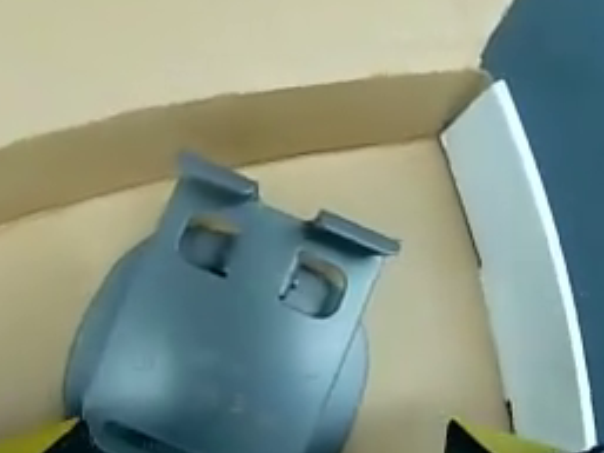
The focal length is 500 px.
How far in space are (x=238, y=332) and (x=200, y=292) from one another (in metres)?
0.01

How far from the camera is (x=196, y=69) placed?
111 mm

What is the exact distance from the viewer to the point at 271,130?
0.14m

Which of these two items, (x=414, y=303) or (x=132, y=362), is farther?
(x=414, y=303)

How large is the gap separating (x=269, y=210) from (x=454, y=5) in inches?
3.09

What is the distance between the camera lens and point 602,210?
17.4cm

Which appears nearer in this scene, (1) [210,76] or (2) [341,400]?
(1) [210,76]

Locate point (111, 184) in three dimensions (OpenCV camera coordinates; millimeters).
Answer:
(-58, -14, 145)

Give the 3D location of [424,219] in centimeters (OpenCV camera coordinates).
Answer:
(4.1, -0.3, 16.3)

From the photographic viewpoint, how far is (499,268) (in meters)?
0.15

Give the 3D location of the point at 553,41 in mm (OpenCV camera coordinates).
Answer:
(113, -84, 191)

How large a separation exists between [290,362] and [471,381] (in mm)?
64

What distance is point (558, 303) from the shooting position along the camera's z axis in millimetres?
124

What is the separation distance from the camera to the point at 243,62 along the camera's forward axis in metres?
0.11

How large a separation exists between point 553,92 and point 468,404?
5.10 inches

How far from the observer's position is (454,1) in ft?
0.40

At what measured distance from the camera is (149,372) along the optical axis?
0.13 meters

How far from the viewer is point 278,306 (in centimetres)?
13.6

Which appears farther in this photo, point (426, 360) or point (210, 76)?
point (426, 360)

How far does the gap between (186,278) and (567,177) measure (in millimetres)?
146

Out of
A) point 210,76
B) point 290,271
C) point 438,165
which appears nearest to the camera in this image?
point 210,76

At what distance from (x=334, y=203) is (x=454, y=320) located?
0.06m

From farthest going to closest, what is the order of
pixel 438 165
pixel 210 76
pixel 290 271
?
pixel 438 165, pixel 290 271, pixel 210 76
